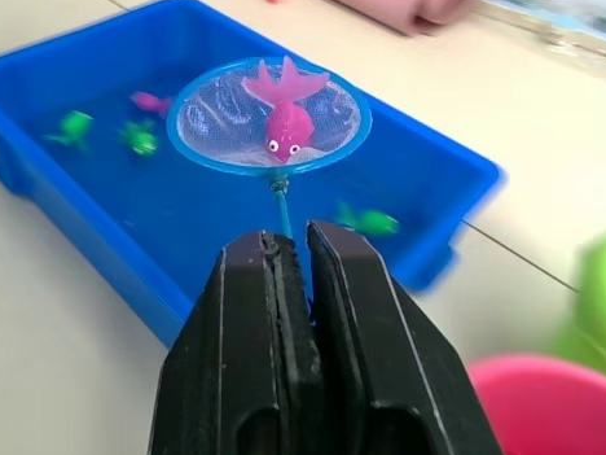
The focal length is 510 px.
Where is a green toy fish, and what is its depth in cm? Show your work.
Position in the image: (75, 125)
Endpoints: (66, 144), (78, 111)
Size in the image = sqrt((78 - 66)^2 + (144 - 111)^2) = 35 px
Real size: about 2.6 cm
Depth = focal length * real size / size in the image = 510 * 2.6 / 35 = 37.9 cm
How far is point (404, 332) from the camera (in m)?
0.064
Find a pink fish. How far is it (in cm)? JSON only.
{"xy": [289, 121], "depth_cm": 19.2}
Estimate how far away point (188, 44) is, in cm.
42.7
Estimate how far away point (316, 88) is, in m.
0.205
